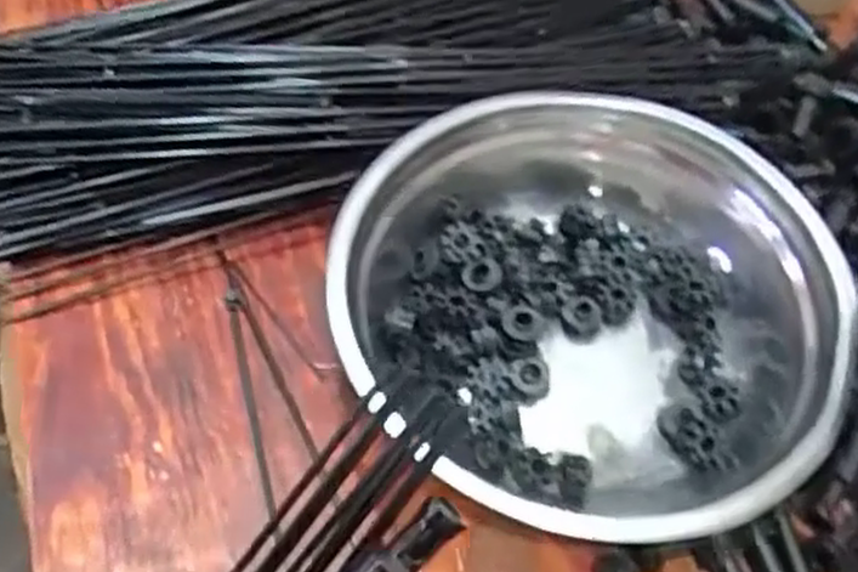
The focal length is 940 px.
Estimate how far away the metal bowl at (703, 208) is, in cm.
42.3
